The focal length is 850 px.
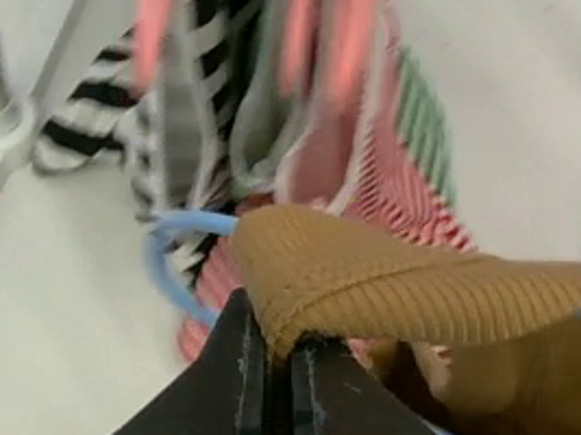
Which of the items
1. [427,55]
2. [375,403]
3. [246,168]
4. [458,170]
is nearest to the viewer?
[375,403]

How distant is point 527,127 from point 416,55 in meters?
0.11

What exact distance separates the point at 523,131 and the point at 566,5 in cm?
15.5

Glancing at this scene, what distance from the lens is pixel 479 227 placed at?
23.73 inches

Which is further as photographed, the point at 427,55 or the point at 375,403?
the point at 427,55

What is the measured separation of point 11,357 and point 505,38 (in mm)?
461

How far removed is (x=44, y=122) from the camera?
58.2cm

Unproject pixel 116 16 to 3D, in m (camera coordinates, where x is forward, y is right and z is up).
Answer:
(0.665, -0.137, 0.158)

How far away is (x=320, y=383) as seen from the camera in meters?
0.10

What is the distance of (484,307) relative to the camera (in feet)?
0.43

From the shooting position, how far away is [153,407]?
0.10 meters

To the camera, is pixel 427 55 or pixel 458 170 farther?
pixel 427 55

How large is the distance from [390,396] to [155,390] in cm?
43.7

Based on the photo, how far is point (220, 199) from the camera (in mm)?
396

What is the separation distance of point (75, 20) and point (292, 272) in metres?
0.57

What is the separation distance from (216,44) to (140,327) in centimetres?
25.3

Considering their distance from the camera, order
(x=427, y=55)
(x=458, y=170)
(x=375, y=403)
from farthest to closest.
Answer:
(x=427, y=55), (x=458, y=170), (x=375, y=403)

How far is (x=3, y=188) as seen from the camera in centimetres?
57.4

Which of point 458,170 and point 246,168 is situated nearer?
point 246,168

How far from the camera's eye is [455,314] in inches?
5.08

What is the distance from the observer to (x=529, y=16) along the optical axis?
722 millimetres

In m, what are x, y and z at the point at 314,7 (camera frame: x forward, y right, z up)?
(0.294, 0.008, 0.073)

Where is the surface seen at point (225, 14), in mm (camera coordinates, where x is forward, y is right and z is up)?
(329, -25, 79)
